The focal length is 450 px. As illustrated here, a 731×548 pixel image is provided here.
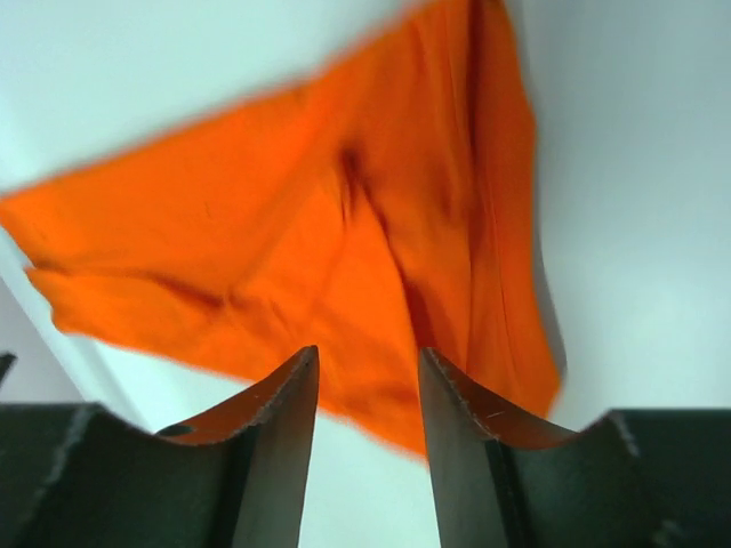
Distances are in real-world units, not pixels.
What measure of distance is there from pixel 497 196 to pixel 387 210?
0.058 meters

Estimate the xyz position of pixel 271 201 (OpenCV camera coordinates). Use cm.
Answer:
(-5.4, -4.5, 27.3)

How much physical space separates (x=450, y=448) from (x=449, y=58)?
15.3 cm

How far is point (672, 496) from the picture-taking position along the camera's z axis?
2.7 centimetres

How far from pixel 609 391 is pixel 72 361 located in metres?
0.840

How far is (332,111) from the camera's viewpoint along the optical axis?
0.224 meters

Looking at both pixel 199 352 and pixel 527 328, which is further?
pixel 199 352

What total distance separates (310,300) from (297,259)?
0.102ft

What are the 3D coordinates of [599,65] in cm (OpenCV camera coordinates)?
(9.1, -7.9, 16.2)

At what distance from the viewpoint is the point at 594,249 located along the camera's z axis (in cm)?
19.6

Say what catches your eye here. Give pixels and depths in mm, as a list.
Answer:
- t-shirt (320,250): 269 mm

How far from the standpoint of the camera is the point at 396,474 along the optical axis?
37.9 cm

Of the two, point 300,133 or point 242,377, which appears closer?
point 300,133

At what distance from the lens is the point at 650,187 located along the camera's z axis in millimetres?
172

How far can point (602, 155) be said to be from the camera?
0.578ft

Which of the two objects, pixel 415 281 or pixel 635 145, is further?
pixel 415 281

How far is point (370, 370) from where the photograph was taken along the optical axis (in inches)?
12.16

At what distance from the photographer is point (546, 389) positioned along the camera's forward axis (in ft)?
0.792
